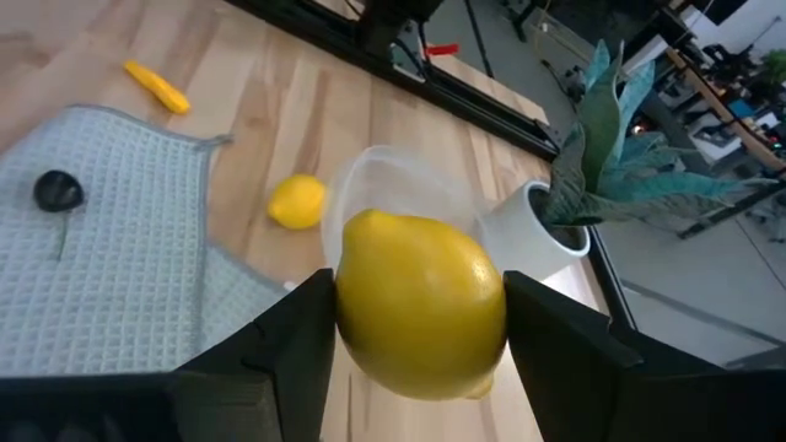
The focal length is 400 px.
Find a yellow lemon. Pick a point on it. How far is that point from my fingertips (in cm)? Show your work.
Where the fingertips would meet: pixel (430, 288), depth ≈ 10.9 cm
Yellow lemon: pixel (419, 280), depth ≈ 8.9 cm
Ahead = object depth - fingertip depth = 8.9 - 10.9 = -2.0 cm
Right of the fingertips ≈ -0.4 cm
Down from the fingertips ≈ -0.5 cm
Total distance = sqrt(ahead^2 + right^2 + down^2) = sqrt((-2.0)^2 + (-0.4)^2 + (-0.5)^2) = 2.1 cm
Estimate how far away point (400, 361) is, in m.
0.090
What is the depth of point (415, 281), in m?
0.089
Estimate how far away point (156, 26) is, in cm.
38.1
